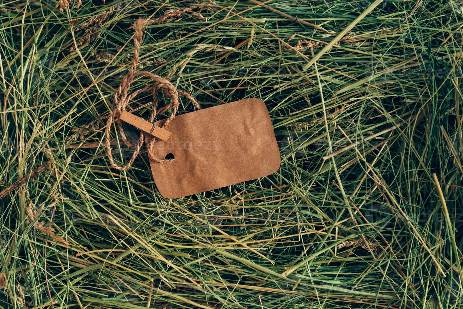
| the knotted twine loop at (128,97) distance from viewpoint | 26.8 cm |
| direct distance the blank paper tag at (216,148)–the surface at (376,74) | 11.9 cm |
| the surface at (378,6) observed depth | 28.1 cm |
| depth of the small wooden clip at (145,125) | 26.3 cm |
